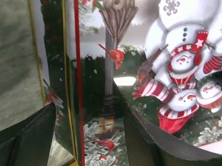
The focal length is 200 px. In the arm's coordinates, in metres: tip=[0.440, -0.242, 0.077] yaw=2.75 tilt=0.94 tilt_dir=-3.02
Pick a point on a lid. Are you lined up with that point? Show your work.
Lid: pixel (176, 63)
Going straight down, the gripper lands at: (89, 109)
Offset right in the picture ~ 0.047 m
Offset up in the picture ~ 0.032 m
Picture right, in the arm's axes = (cos(yaw), sin(yaw)) = (cos(2.75), sin(2.75)) = (-0.924, 0.382)
Picture up, in the arm's axes = (-sin(yaw), cos(yaw)) = (-0.382, -0.924)
Move = offset right * picture right + offset up * picture up = 0.047 * (-0.924, 0.382) + 0.032 * (-0.382, -0.924) = (-0.056, -0.012) m
New position = tip + move = (0.440, -0.242) + (-0.056, -0.012) = (0.384, -0.254) m
Length of the move = sqrt((-0.056)**2 + (-0.012)**2) = 0.057 m
Lined up (within 0.02 m)? 0.057 >= 0.02, so no
